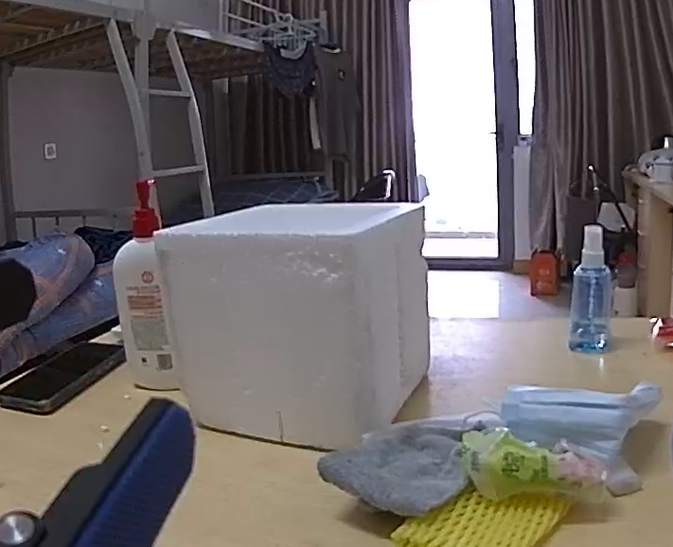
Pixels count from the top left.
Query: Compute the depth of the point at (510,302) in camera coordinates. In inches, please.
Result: Roughly 126.3 in
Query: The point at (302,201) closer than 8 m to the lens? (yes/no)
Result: Yes
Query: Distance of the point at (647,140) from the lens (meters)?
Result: Roughly 3.252 m
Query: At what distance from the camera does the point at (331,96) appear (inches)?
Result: Roughly 144.0 in
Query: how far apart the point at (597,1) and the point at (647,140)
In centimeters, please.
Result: Roughly 98.1 cm
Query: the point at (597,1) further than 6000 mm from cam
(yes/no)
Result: No
